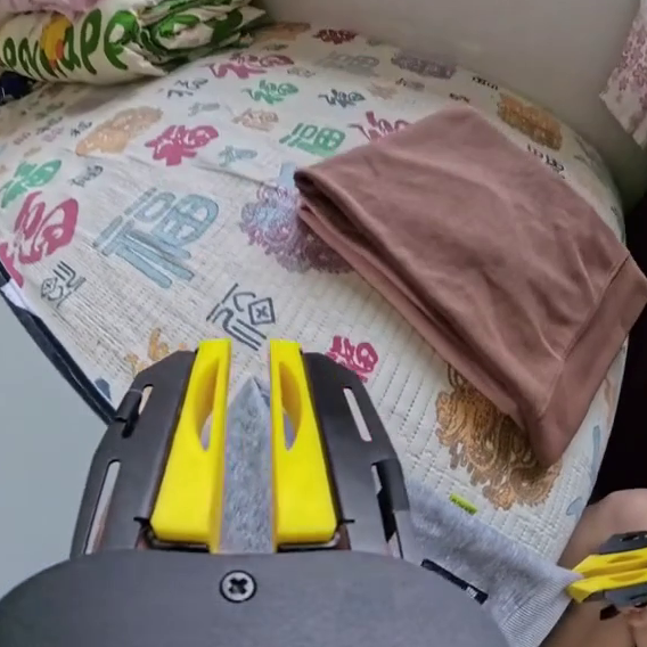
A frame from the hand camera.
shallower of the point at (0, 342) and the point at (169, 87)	The point at (0, 342)
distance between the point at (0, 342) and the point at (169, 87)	77.5 centimetres
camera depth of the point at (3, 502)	20.4 centimetres
